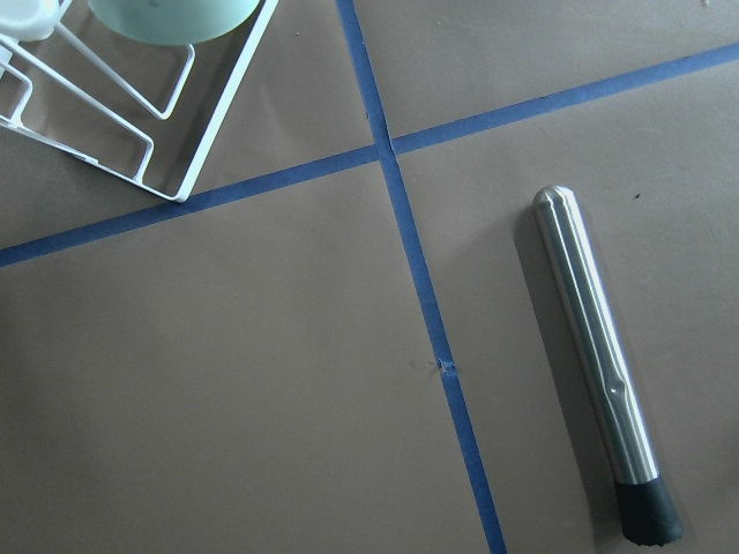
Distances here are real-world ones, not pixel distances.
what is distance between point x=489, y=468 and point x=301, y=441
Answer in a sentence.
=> The distance separating point x=489, y=468 and point x=301, y=441 is roughly 0.112 m.
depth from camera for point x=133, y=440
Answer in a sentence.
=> The photo places point x=133, y=440 at a depth of 0.316 m.
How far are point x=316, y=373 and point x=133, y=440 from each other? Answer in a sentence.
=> A straight line from point x=316, y=373 to point x=133, y=440 would be 0.115 m long.
